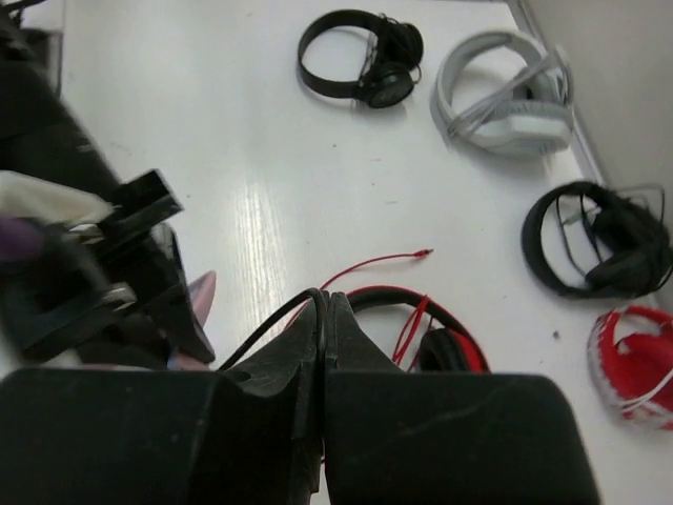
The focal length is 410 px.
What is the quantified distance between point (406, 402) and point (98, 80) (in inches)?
23.87

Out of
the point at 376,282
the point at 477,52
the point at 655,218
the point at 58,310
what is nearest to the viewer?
the point at 58,310

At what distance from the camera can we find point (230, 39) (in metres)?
0.568

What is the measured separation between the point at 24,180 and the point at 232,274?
0.367 meters

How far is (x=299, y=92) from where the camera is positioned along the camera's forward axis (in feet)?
1.838

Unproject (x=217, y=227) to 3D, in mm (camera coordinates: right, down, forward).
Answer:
(-146, -25, 469)

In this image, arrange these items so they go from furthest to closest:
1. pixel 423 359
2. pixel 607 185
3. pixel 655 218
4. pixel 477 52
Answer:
pixel 607 185, pixel 477 52, pixel 655 218, pixel 423 359

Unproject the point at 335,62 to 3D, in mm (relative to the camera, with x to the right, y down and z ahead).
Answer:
(-14, -269, 591)

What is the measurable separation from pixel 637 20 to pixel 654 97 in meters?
0.112

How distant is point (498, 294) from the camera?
0.515 metres

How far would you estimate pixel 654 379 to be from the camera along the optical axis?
45.1 cm

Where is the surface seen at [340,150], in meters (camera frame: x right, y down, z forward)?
(-0.007, -0.129, 0.540)

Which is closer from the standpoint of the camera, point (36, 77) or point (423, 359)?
point (36, 77)

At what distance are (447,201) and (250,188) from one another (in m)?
0.254

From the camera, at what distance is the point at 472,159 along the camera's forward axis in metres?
0.582

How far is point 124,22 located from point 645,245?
2.380ft

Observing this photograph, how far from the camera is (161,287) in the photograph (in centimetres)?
14.8

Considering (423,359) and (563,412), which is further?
(423,359)

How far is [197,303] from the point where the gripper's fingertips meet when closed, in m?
0.133

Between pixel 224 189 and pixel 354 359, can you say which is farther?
pixel 224 189

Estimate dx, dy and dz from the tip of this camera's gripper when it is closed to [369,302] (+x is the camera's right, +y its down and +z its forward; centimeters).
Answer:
(3.1, 3.8, 29.4)

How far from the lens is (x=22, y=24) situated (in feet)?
1.648

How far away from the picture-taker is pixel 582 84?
664 mm

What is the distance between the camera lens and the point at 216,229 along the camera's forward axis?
46.8cm

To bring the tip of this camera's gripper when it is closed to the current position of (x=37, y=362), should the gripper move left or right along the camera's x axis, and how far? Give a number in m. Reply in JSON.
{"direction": "left", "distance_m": 0.048}

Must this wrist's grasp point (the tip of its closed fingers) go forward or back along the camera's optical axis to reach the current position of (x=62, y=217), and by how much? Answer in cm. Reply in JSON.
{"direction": "back", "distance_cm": 4.5}

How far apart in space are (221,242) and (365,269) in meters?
0.168
